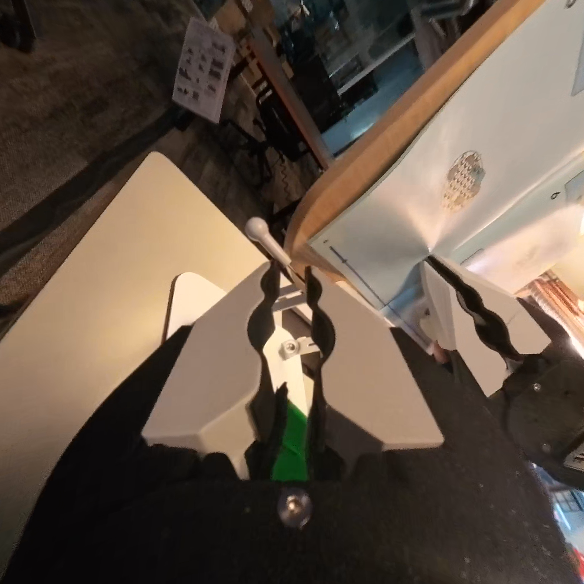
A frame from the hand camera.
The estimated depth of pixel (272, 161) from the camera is 134.5 in.
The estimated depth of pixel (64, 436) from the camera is 6.8 in.
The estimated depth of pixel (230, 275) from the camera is 15.6 in.
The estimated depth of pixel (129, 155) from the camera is 58.9 in.
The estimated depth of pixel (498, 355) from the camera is 8.1 in.
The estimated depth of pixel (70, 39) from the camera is 59.4 in.
